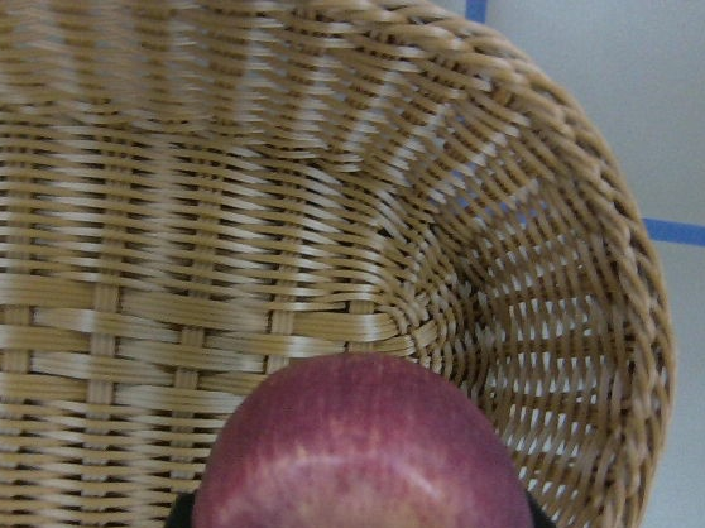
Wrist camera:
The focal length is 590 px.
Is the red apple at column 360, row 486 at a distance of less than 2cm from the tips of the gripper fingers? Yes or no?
No.
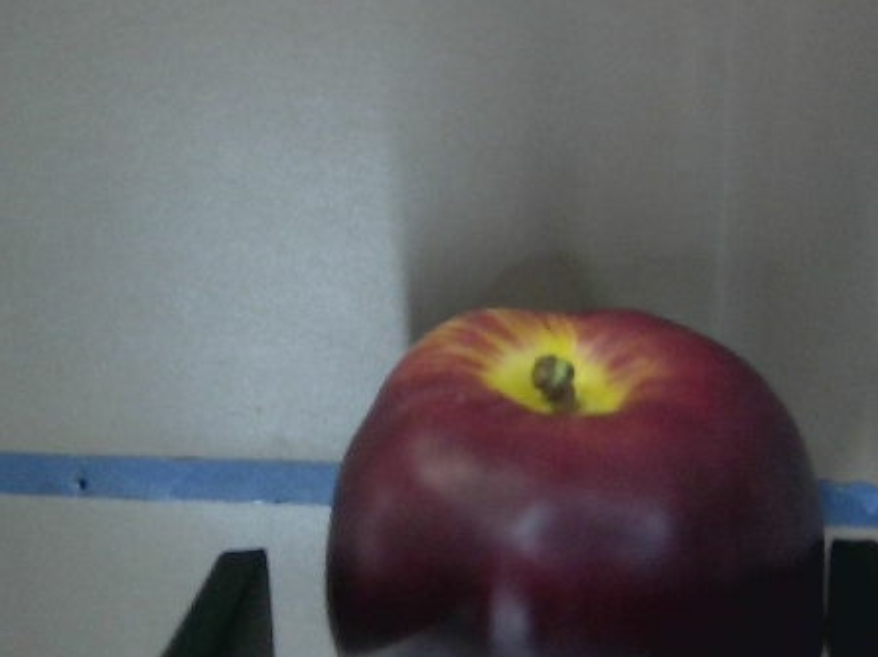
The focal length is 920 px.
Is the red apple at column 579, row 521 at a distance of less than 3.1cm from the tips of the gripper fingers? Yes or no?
No.
